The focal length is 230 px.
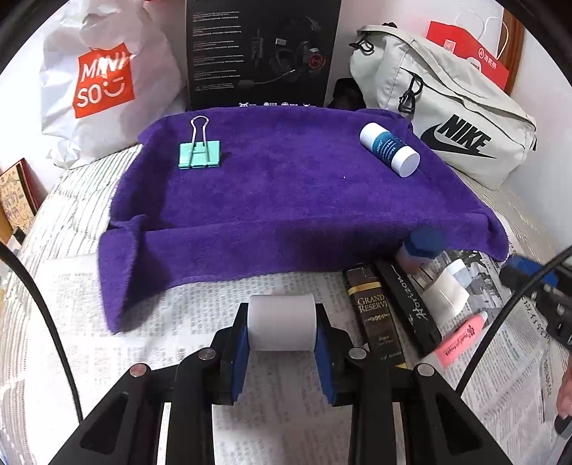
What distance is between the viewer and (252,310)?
98 mm

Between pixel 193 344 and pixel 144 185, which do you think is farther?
pixel 144 185

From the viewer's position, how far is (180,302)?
129mm

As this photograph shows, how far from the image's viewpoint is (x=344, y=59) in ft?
1.12

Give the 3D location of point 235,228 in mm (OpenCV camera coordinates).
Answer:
(-27, -2, 123)

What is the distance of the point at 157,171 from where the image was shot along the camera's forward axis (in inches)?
7.48

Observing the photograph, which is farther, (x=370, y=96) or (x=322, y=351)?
(x=370, y=96)

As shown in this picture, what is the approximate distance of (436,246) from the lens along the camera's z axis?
13.6cm

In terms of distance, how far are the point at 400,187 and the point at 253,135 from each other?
180mm

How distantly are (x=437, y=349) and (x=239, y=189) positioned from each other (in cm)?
19.7

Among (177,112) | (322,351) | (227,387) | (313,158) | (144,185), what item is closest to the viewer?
(227,387)

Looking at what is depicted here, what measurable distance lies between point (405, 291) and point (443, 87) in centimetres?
32.5

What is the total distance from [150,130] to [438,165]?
342 millimetres

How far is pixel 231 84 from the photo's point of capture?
0.28m

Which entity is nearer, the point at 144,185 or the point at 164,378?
the point at 164,378

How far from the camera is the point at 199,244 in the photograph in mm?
121

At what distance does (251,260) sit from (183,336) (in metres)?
0.06

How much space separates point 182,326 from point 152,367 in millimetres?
32

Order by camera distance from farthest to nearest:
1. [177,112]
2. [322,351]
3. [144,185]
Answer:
[177,112]
[144,185]
[322,351]

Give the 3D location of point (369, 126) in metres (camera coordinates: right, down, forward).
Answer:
(0.103, -0.134, 0.254)

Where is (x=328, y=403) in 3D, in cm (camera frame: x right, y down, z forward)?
(2.3, 9.1, 9.7)

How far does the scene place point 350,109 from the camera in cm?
36.8

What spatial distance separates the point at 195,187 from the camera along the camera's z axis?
195 millimetres
